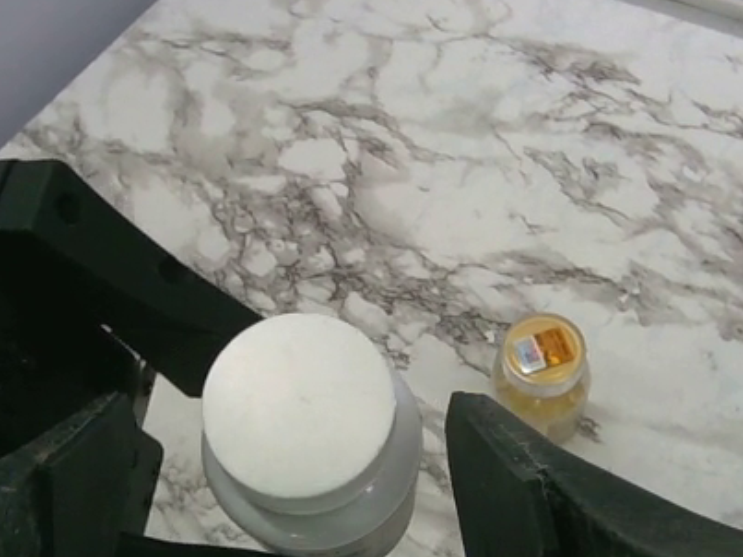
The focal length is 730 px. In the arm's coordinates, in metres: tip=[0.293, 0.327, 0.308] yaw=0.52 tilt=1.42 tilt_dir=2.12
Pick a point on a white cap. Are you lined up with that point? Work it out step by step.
White cap: at (301, 397)
Where the gripper would land if lowered straight down: (289, 407)
Error right in the picture ≈ 0.004 m
Error up in the picture ≈ -0.001 m
Picture right, in the arm's axes = (cos(yaw), sin(yaw)) = (cos(0.52), sin(0.52)) = (0.868, 0.497)
Picture up, in the arm's axes = (-sin(yaw), cos(yaw)) = (-0.497, 0.868)
Move = error right · picture right + error up · picture up = 0.004 · (0.868, 0.497) + (-0.001) · (-0.497, 0.868) = (0.004, 0.001) m
New position = tip + move = (0.293, 0.327) + (0.004, 0.001) = (0.297, 0.328) m
Distance to move = √(0.004² + 0.001²) = 0.004 m
Lined up (within 0.02 m)? 0.004 < 0.02, so yes
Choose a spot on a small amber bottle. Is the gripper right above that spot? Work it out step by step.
Small amber bottle: at (542, 366)
Where the gripper would land if lowered straight down: (289, 407)
Error right in the picture ≈ 0.075 m
Error up in the picture ≈ 0.095 m
Picture right, in the arm's axes = (cos(yaw), sin(yaw)) = (cos(0.52), sin(0.52)) = (0.868, 0.497)
Picture up, in the arm's axes = (-sin(yaw), cos(yaw)) = (-0.497, 0.868)
Move = error right · picture right + error up · picture up = 0.075 · (0.868, 0.497) + 0.095 · (-0.497, 0.868) = (0.018, 0.120) m
New position = tip + move = (0.293, 0.327) + (0.018, 0.120) = (0.311, 0.447) m
Distance to move = √(0.018² + 0.120²) = 0.121 m
Lined up (within 0.02 m)? 0.121 ≥ 0.02, so no
